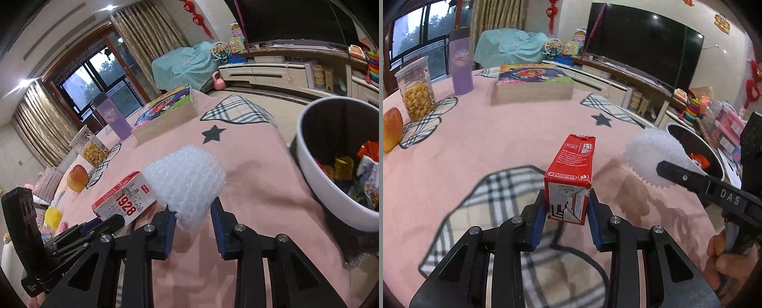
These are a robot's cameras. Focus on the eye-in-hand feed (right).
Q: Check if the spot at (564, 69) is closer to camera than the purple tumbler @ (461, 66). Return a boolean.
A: false
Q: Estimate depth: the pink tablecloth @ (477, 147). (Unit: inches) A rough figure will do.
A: ~7 inches
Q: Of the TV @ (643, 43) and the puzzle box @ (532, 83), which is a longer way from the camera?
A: the TV
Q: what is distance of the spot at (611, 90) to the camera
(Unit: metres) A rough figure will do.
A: ~1.24 metres
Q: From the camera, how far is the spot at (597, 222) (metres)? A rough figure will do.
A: ~0.08 metres
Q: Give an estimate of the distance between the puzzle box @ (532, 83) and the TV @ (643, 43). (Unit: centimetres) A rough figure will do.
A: ~137 centimetres
